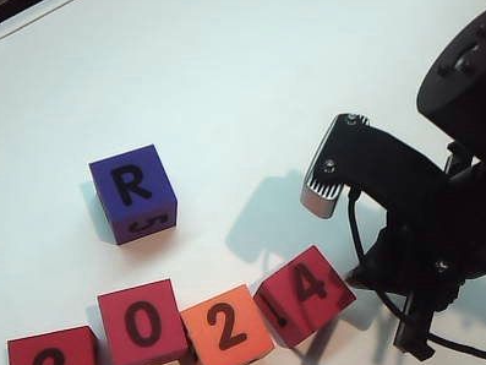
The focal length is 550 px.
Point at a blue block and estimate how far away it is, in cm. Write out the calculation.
Position in the image: (135, 191)
Edges: (122, 154), (149, 233)
Size in pixels = sqrt((149 - 122)^2 + (233 - 154)^2) = 83 px
True size ≈ 6.5 cm
Distance = focal length * true size / size in pixels = 550 * 6.5 / 83 = 43.1 cm
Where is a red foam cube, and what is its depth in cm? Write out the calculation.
Position in the image: (143, 326)
Edges: (106, 336), (179, 318)
Size in pixels = sqrt((179 - 106)^2 + (336 - 318)^2) = 75 px
True size ≈ 4.9 cm
Distance = focal length * true size / size in pixels = 550 * 4.9 / 75 = 35.9 cm
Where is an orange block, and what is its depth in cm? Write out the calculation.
Position in the image: (224, 326)
Edges: (192, 348), (261, 316)
Size in pixels = sqrt((261 - 192)^2 + (348 - 316)^2) = 76 px
True size ≈ 5.2 cm
Distance = focal length * true size / size in pixels = 550 * 5.2 / 76 = 37.6 cm
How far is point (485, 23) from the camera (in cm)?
26.0
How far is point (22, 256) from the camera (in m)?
0.43
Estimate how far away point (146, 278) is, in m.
0.44
